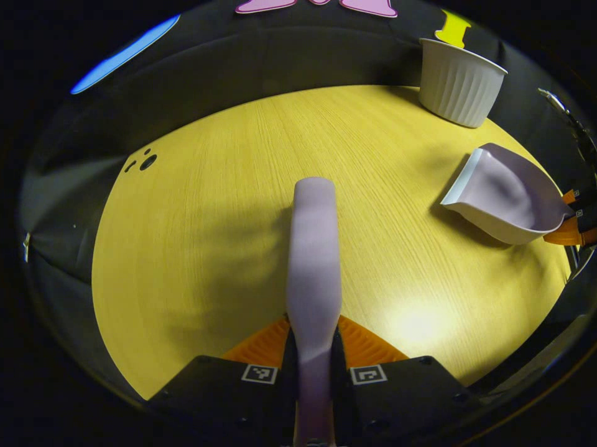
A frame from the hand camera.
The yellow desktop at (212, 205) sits 20.6 cm from the camera.
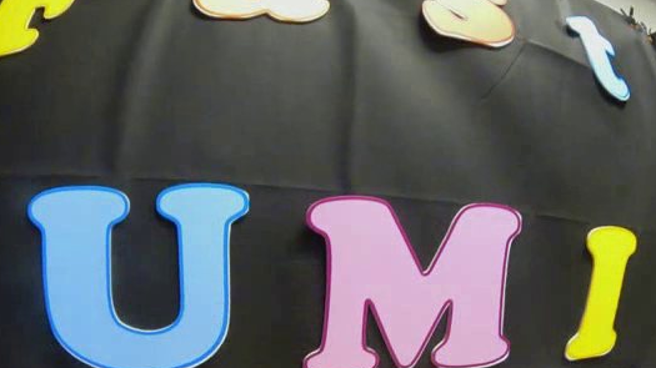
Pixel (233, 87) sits 54.8 cm from the camera.
